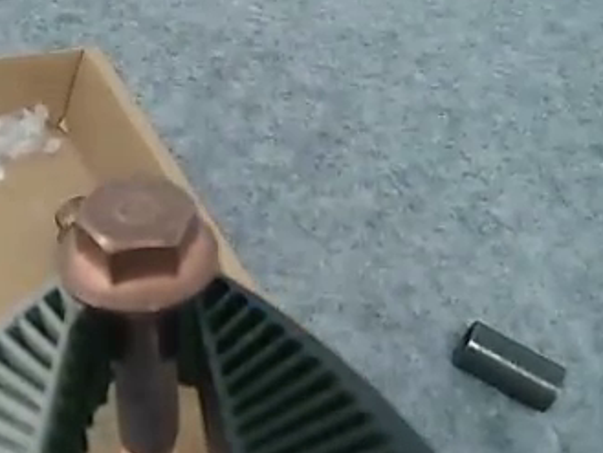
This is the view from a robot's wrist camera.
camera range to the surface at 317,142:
36.4 cm.
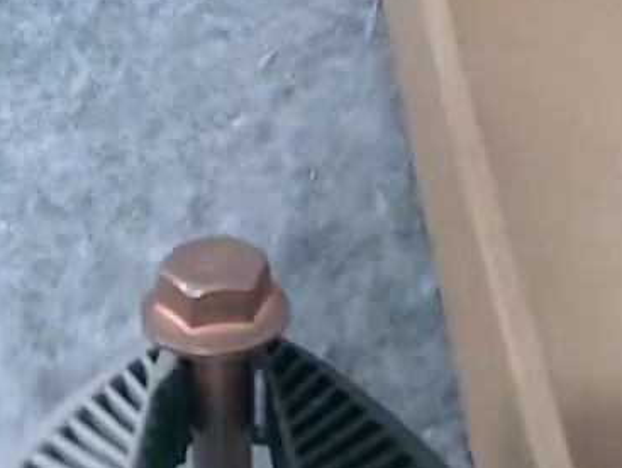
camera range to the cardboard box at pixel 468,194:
15.1 cm.
